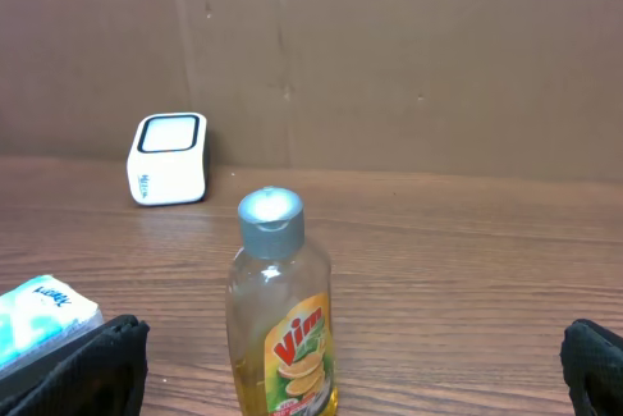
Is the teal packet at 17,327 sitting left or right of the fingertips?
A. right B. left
B
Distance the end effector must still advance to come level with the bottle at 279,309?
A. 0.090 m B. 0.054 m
A
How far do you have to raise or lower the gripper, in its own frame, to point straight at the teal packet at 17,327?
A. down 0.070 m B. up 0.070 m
A
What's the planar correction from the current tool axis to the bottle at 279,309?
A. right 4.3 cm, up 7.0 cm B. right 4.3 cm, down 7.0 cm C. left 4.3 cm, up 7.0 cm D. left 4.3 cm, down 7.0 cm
D
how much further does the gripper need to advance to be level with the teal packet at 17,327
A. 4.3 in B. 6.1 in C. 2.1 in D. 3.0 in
D
